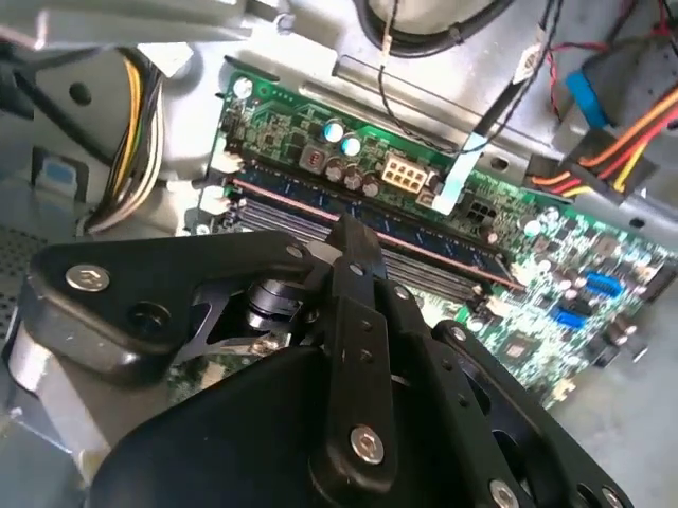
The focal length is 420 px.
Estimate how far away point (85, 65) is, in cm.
18.6
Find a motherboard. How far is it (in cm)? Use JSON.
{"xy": [549, 285], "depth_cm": 22.7}
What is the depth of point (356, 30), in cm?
18.4
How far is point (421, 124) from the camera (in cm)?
19.7
